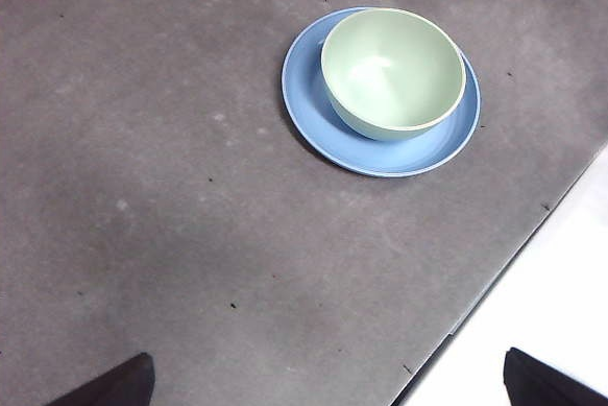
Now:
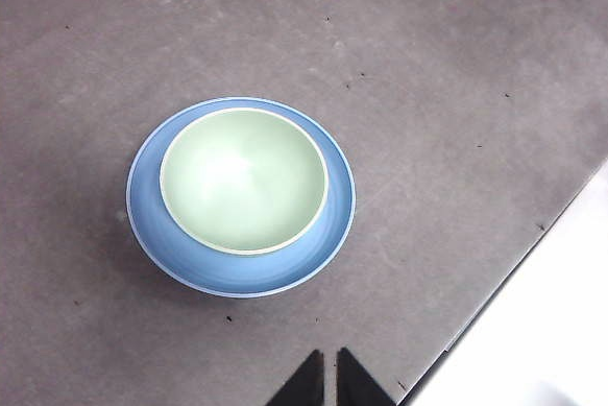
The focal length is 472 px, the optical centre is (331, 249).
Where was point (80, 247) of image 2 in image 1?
[82, 238]
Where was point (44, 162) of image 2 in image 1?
[43, 153]
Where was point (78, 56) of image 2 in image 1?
[74, 45]
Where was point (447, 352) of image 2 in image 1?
[452, 335]
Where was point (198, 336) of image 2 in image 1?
[203, 324]
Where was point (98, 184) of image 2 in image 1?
[98, 174]
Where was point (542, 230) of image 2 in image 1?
[547, 210]
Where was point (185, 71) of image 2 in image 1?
[182, 57]
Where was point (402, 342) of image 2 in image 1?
[407, 326]
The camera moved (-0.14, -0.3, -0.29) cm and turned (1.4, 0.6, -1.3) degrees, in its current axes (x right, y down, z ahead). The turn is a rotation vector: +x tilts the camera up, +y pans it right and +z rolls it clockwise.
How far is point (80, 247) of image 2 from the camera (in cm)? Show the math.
Match in image 1: (82, 238)
Lens distortion: small
Without the rotation = (82, 238) rotated by (-1.4, -0.6, 1.3) degrees = (76, 244)
Disparity in x = 76 - 80 = -4 px, too small to triangulate
Depth by eye ≈ 41.3 cm
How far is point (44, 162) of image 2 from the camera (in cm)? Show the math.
Match in image 1: (43, 153)
Lens distortion: small
Without the rotation = (43, 153) rotated by (-1.4, -0.6, 1.3) degrees = (40, 158)
Disparity in x = 40 - 44 = -4 px, too small to triangulate
Depth by eye ≈ 43.6 cm
